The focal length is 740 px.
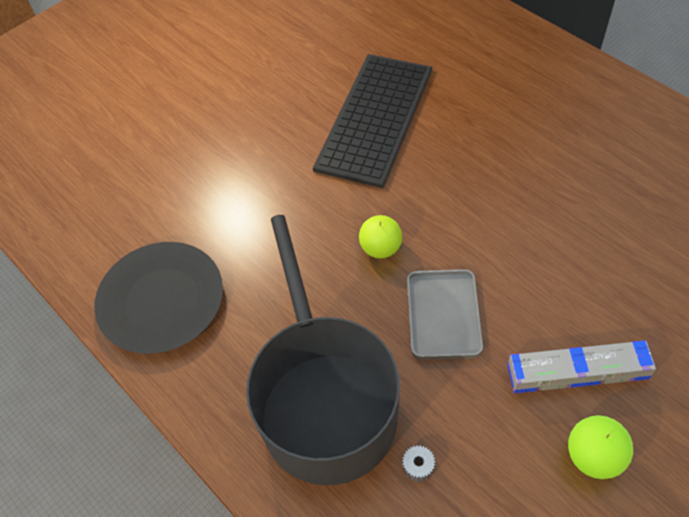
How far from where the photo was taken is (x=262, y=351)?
3.273ft

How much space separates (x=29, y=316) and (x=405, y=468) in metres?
1.344

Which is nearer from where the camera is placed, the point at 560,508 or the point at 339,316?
the point at 560,508

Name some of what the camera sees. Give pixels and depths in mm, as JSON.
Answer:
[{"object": "box", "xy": [580, 366], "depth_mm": 1043}, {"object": "gear", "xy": [418, 457], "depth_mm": 1003}, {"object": "keyboard", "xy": [373, 121], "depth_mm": 1346}, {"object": "pot", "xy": [322, 389], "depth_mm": 1081}]

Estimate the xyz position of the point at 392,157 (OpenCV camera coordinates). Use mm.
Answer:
(84, -177, 1300)

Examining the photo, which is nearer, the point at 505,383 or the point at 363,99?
the point at 505,383

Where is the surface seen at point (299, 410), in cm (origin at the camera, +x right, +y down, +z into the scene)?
(-6.5, 21.8, 106.6)

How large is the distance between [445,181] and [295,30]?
0.491 meters

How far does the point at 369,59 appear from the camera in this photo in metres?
1.435

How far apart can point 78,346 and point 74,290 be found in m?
0.769

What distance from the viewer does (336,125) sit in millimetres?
1349

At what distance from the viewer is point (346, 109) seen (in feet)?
4.482

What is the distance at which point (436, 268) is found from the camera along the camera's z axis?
1.187m

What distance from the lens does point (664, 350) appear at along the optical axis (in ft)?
3.566

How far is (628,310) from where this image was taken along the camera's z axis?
3.693 feet

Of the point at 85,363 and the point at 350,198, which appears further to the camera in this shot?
the point at 85,363

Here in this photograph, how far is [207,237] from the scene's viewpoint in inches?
49.10

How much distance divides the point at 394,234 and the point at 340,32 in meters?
0.551
